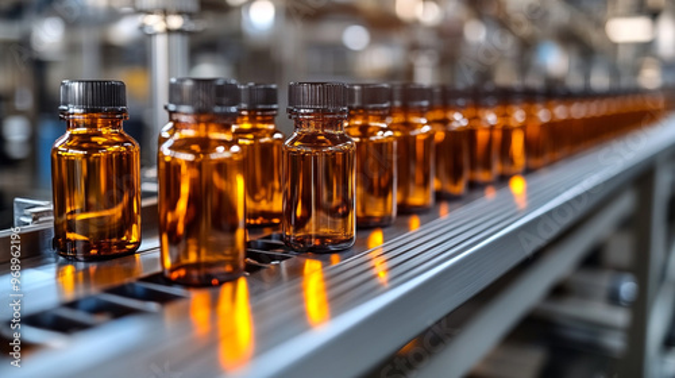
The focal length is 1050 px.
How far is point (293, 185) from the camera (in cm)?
54.5
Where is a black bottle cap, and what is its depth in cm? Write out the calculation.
Position in the image: (203, 96)
Edge pixels: (169, 95), (239, 97)
Apparent span = sqrt((239 - 169)^2 + (97 - 95)^2) = 70 px
True span ≈ 3.1 cm
Depth = focal length * true span / apparent span = 1050 * 3.1 / 70 = 46.5 cm
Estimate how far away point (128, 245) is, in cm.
53.4
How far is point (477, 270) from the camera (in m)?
0.554
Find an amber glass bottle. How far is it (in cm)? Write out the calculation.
Position in the image: (201, 184)
Edge pixels: (201, 81), (201, 284)
Apparent span = 284 - 81 = 203 px
True span ≈ 9.2 cm
Depth = focal length * true span / apparent span = 1050 * 9.2 / 203 = 47.6 cm
